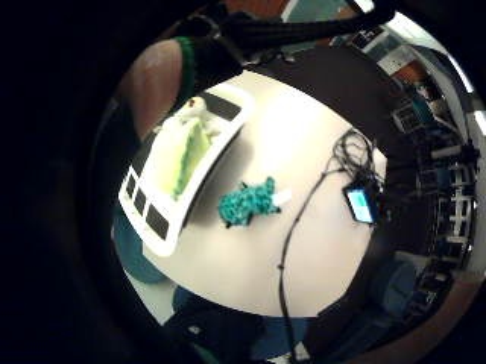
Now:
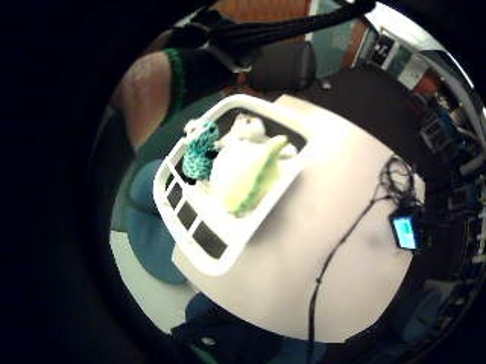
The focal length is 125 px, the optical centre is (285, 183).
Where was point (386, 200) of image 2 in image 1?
[339, 173]
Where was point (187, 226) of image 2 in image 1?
[141, 212]
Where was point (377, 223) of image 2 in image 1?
[330, 197]
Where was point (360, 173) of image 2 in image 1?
[310, 145]
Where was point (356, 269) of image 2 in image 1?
[309, 245]
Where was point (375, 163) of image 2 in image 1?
[330, 136]
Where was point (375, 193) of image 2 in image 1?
[327, 166]
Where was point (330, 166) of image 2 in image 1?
[275, 137]
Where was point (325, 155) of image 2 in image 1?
[271, 127]
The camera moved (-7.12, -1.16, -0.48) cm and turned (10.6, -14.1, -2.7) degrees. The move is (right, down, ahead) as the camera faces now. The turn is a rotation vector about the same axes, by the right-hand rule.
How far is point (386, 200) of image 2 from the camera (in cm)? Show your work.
Same point in image 1: (339, 173)
Lens distortion: too large to triangulate
Depth ≈ 31.0 cm
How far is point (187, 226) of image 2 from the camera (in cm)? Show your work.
Same point in image 1: (141, 212)
Lens distortion: too large to triangulate
Depth ≈ 22.8 cm
